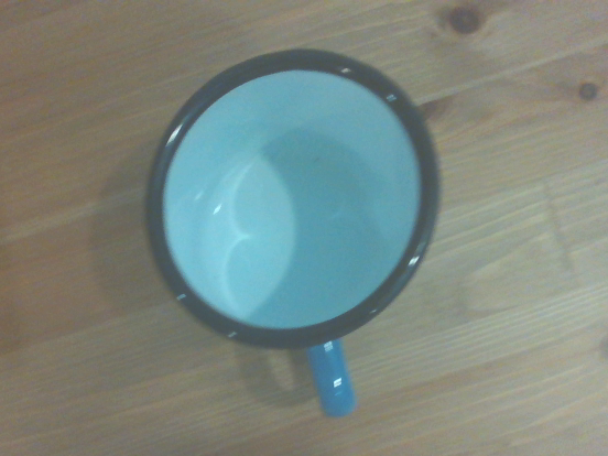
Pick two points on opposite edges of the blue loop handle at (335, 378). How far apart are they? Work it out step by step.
True size ≈ 1.4 cm
Edges: (315, 384), (349, 375)
Size in the image = √((349 - 315)² + (384 - 375)²) = 35 px
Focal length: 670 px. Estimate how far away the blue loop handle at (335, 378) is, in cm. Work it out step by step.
Distance = focal length × true size / size in the image = 670 × 1.4 / 35 = 26.8 cm
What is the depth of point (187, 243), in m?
0.251
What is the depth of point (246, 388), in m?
0.285
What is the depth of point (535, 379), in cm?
27.6
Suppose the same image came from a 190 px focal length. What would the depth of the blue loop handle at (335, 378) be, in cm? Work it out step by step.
Distance = focal length × true size / size in the image = 190 × 1.4 / 35 = 7.6 cm
